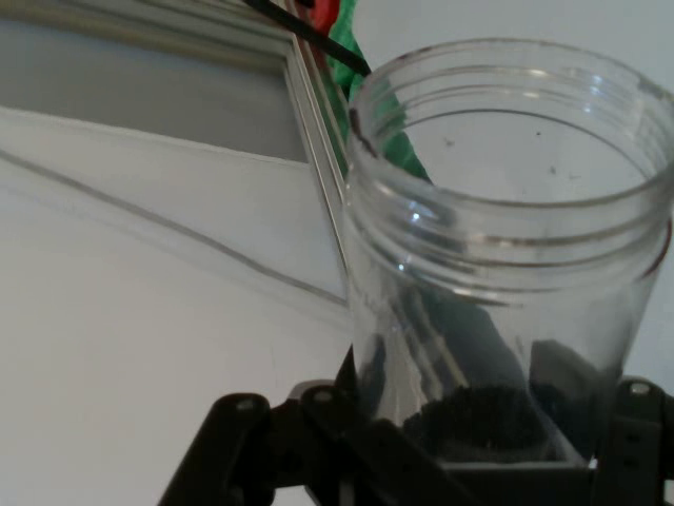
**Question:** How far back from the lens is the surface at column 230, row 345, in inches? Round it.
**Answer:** ~23 inches.

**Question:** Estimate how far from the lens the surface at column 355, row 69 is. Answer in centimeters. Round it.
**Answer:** ~73 centimeters.

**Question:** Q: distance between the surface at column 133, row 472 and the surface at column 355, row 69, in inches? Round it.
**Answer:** ~19 inches.

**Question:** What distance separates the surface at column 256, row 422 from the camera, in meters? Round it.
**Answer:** ~0.13 meters.

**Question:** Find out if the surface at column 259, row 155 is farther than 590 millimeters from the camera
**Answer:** Yes.

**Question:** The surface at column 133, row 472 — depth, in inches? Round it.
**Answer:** ~19 inches.

